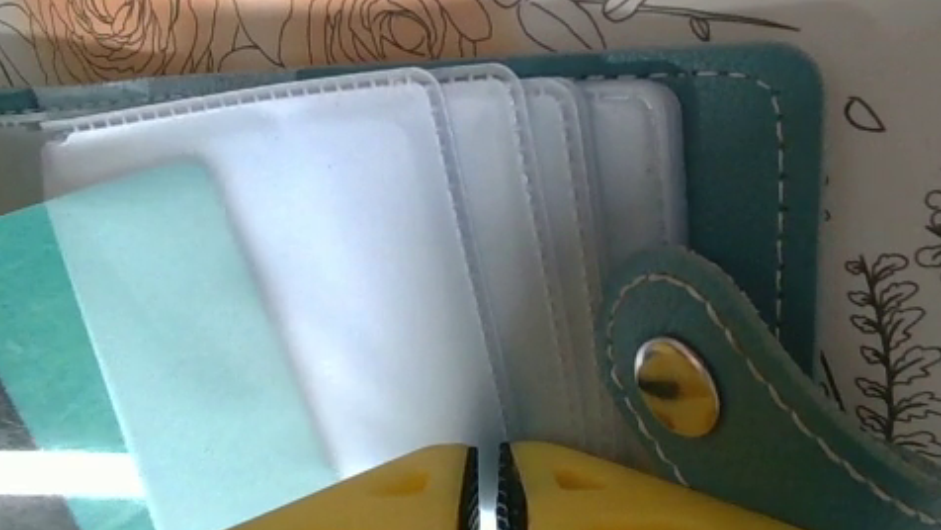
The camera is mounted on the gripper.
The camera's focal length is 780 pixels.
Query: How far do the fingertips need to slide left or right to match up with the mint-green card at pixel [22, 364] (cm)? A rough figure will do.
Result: 6 centimeters left
